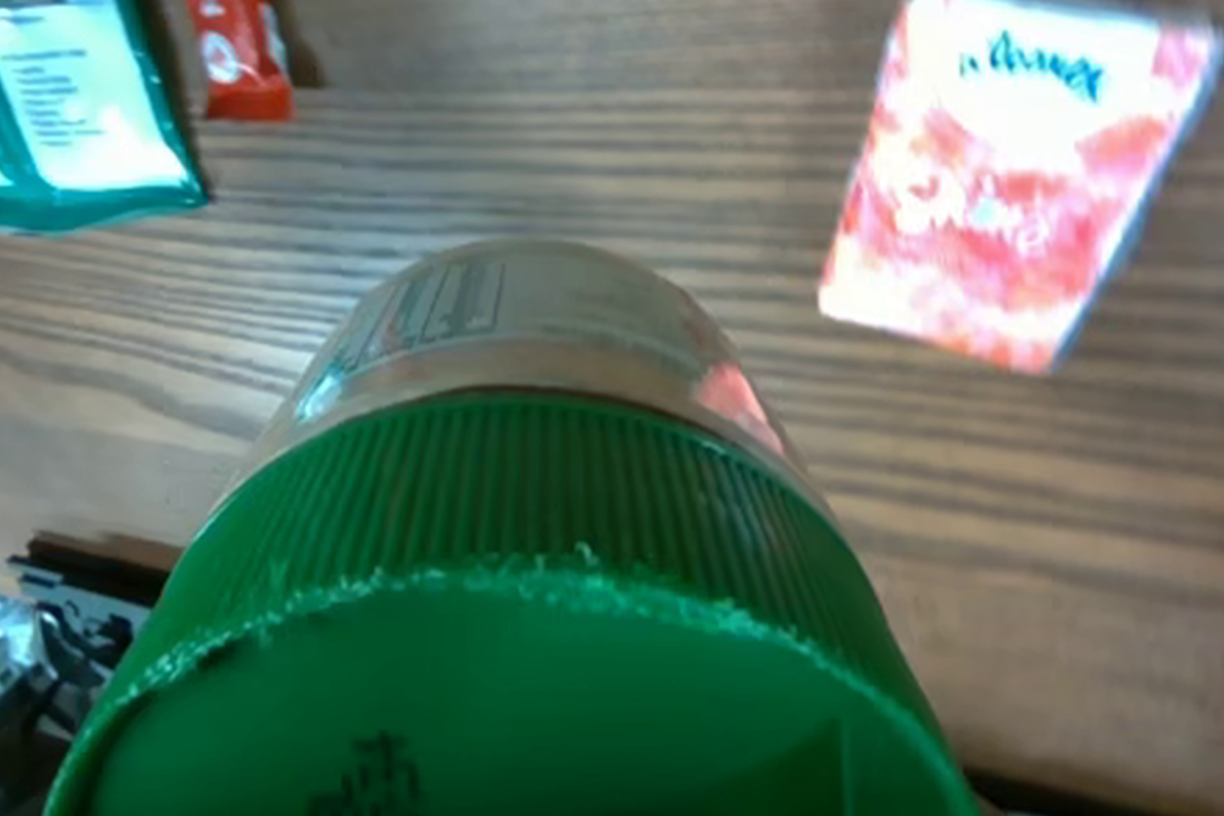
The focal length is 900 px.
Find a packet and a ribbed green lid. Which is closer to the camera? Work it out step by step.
Packet: at (1047, 84), depth ≈ 17.3 cm
Ribbed green lid: at (559, 559), depth ≈ 5.3 cm
Comparison: 5.3 < 17.3
Closer to the camera: ribbed green lid
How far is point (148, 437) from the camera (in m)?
0.404
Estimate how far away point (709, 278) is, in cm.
25.2
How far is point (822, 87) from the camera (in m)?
0.214
